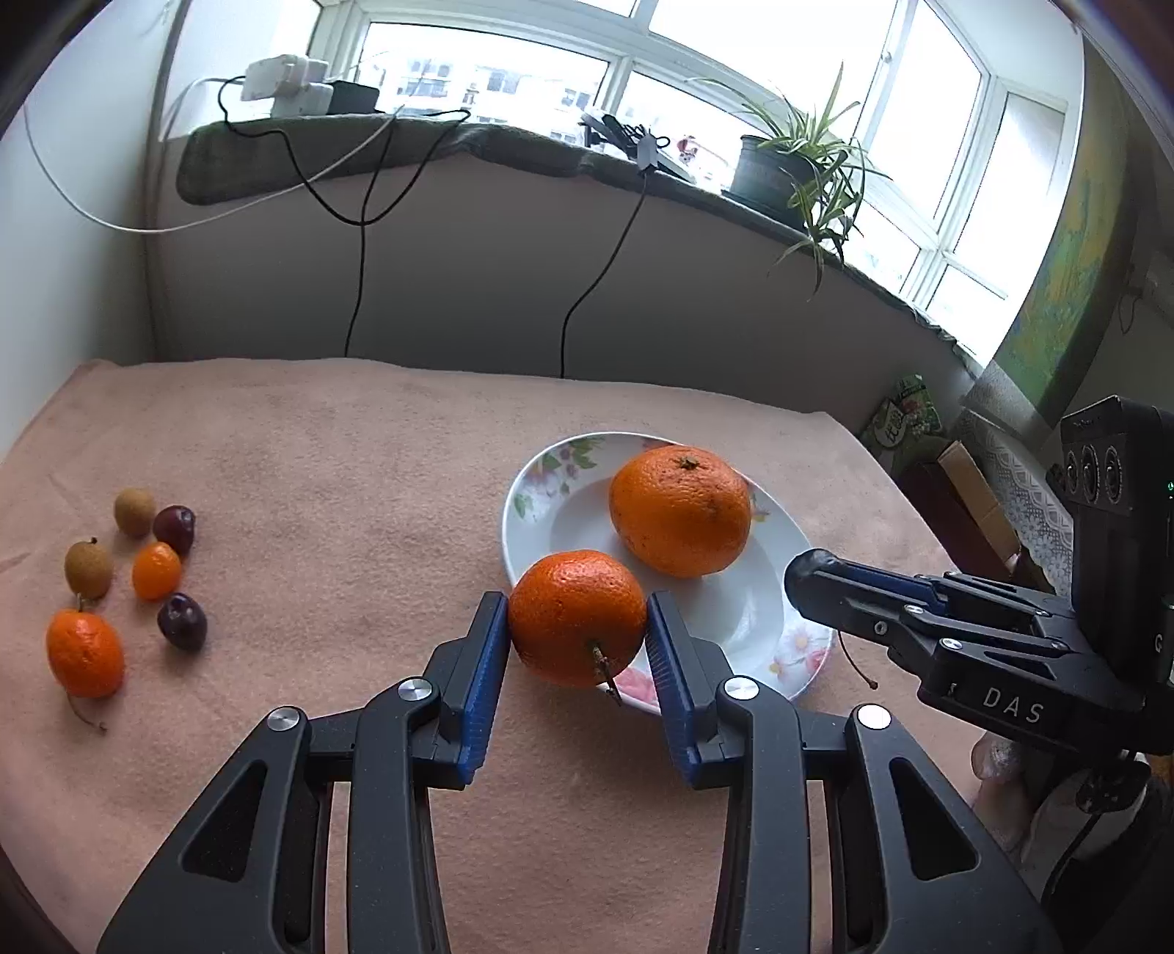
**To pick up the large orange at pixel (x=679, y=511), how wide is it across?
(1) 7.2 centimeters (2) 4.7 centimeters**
(1) 7.2 centimeters

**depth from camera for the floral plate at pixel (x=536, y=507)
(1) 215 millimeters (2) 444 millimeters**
(1) 215 millimeters

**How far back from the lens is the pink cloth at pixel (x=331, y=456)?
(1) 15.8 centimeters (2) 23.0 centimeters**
(2) 23.0 centimeters

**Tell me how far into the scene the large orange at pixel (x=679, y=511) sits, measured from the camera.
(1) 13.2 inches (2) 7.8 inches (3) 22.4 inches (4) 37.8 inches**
(2) 7.8 inches

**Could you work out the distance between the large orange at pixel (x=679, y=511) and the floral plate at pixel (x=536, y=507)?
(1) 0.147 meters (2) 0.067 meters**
(2) 0.067 meters

